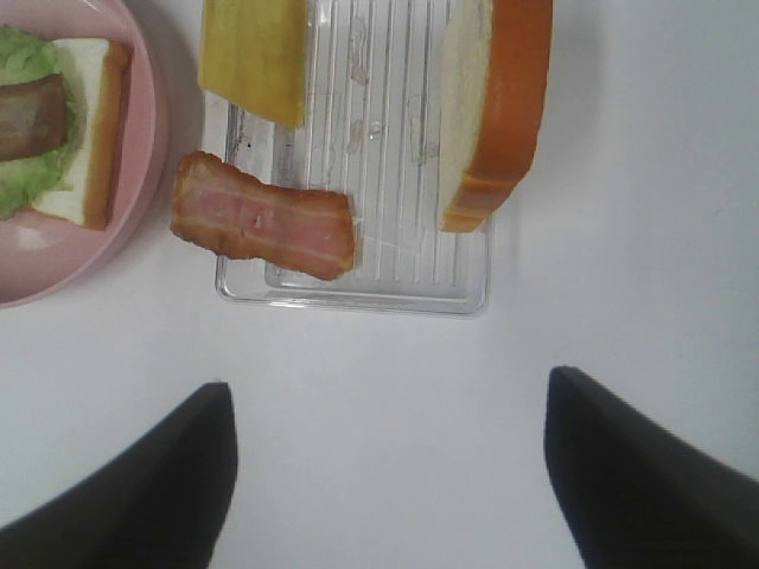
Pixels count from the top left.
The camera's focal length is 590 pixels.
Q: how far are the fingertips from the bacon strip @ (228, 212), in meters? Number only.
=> 0.193
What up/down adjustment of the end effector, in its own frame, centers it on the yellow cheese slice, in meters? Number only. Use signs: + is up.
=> +0.076
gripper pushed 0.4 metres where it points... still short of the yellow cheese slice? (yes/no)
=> No.
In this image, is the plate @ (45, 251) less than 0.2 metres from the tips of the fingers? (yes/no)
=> No.
